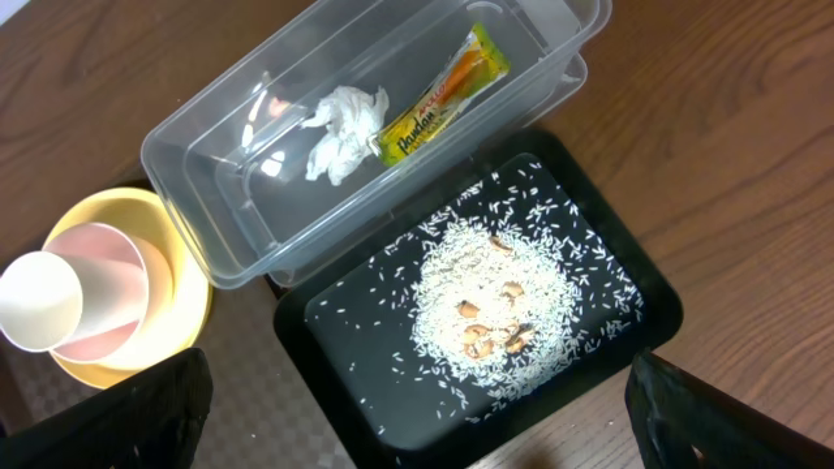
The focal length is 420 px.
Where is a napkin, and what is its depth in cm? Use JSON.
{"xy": [343, 128], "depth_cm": 35.0}
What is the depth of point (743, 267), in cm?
32.4
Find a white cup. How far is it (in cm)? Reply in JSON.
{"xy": [37, 302], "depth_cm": 33.7}
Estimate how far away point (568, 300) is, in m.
0.34
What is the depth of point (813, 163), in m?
0.32
